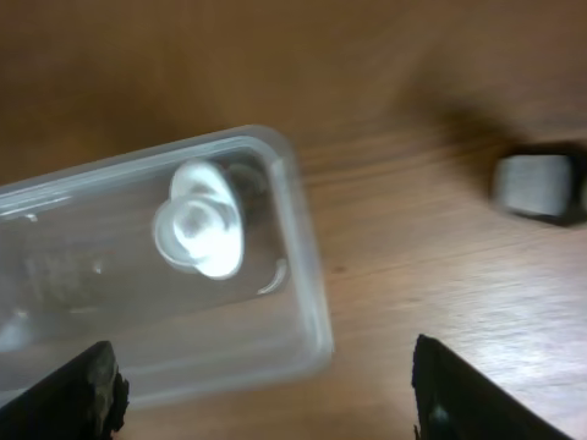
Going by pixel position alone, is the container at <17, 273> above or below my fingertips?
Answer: In the photo, the container at <17, 273> is above the fingertips.
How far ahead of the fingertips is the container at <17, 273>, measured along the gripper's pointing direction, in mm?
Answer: Looks like 199 mm.
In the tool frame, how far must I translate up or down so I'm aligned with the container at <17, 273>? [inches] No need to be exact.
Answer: It's 4 in down in the gripper's frame.
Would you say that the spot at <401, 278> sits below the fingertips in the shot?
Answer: No.
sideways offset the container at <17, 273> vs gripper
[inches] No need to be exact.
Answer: Should be 7 in to the left.
